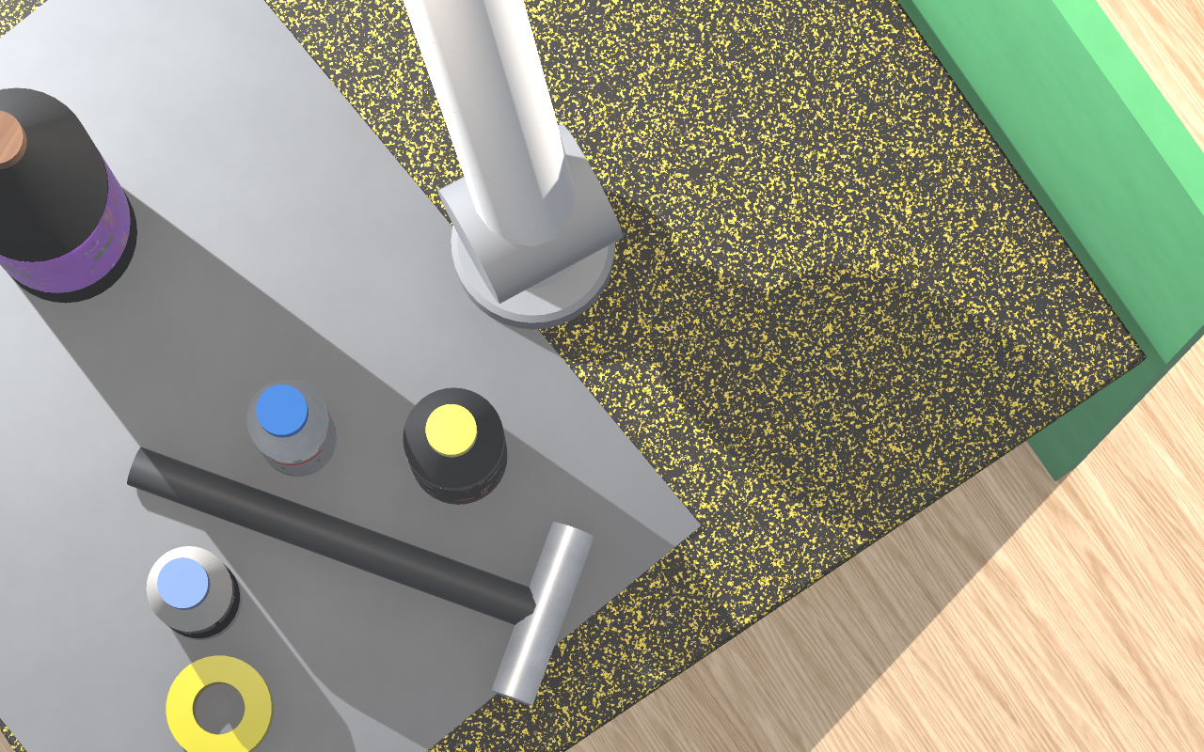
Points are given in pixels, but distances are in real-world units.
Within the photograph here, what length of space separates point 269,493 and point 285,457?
0.273 feet

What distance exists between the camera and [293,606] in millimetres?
2604

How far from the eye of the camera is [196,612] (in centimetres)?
250.8

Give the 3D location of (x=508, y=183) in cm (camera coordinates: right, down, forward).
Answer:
(-5.2, -10.8, 236.7)

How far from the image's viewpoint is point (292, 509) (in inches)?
101.93

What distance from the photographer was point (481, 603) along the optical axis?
258.1 cm

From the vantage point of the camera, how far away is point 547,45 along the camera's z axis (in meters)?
2.654

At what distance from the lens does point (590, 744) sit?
325.6cm

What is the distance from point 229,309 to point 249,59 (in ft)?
0.522

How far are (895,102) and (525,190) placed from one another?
0.356 m

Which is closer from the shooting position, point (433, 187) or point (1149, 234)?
point (1149, 234)

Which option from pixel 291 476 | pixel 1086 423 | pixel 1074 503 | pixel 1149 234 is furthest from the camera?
pixel 1074 503

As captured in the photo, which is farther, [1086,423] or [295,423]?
[1086,423]

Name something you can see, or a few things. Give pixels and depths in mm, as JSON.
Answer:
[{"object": "bottle", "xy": [455, 446], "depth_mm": 2483}]

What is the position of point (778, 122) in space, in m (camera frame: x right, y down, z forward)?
(0.110, -0.159, 2.647)

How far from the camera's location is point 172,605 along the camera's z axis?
97.98 inches

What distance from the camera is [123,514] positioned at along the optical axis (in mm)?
2612

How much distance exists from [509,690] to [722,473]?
0.191 metres
